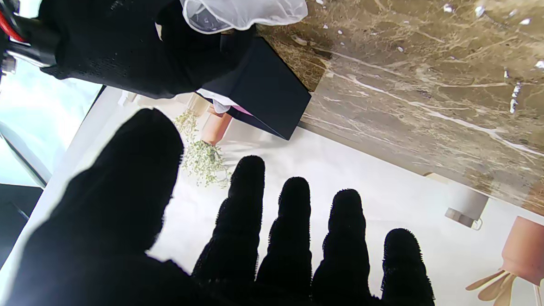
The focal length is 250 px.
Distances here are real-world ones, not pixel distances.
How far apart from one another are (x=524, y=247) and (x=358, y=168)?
31.5 cm

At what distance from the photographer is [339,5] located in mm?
174

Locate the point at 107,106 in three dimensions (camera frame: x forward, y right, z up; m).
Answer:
(1.084, -0.717, 0.203)

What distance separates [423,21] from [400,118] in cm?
16.9

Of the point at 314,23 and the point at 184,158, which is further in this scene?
the point at 184,158

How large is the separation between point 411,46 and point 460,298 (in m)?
0.50

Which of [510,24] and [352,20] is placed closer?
[510,24]

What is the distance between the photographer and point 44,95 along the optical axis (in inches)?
73.00

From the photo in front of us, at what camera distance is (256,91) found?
0.961ft

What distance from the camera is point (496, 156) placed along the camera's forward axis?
0.27 metres

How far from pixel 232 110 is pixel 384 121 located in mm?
242

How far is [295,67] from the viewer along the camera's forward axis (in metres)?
0.31

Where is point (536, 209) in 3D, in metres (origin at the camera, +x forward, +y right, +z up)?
(0.366, 0.387, -0.083)

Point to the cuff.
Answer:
[245,9]

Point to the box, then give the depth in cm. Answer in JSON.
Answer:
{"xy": [268, 90], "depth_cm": 30.7}

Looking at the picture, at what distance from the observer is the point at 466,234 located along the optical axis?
18.99 inches

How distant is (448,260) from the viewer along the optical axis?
0.48 meters

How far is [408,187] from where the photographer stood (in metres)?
0.55
